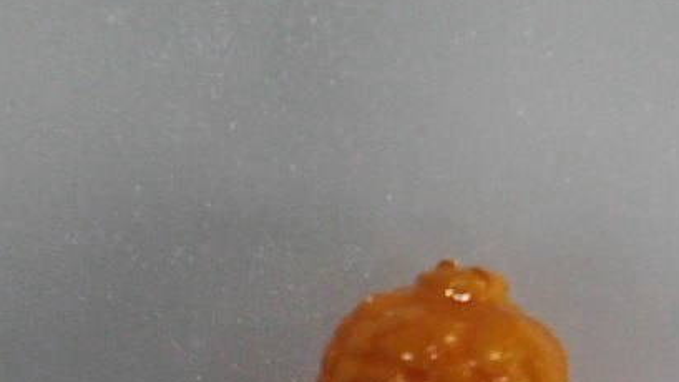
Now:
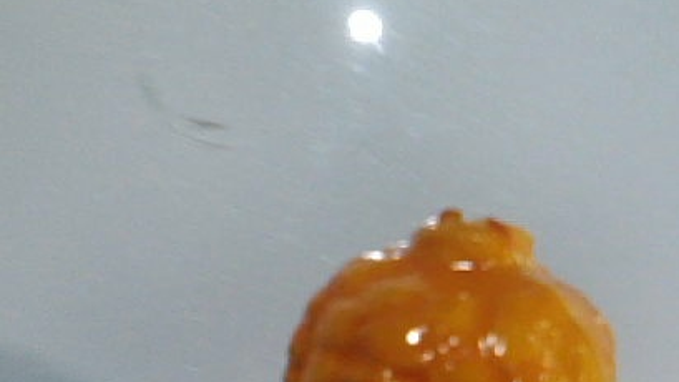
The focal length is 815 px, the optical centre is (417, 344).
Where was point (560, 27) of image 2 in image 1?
out of view
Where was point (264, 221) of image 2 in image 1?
out of view
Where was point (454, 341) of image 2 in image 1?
moved
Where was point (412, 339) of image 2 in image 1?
moved
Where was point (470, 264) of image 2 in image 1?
moved
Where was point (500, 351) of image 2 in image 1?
moved
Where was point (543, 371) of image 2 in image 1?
moved
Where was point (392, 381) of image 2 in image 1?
moved
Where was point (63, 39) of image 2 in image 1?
out of view
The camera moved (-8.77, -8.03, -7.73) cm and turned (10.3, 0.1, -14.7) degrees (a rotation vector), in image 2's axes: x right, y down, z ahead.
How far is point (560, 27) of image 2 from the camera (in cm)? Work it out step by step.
Match in image 1: out of view, so can't triangulate
Depth by eye: about 26.2 cm
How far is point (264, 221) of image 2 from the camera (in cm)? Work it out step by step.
Match in image 1: out of view, so can't triangulate
Depth by eye: about 25.6 cm
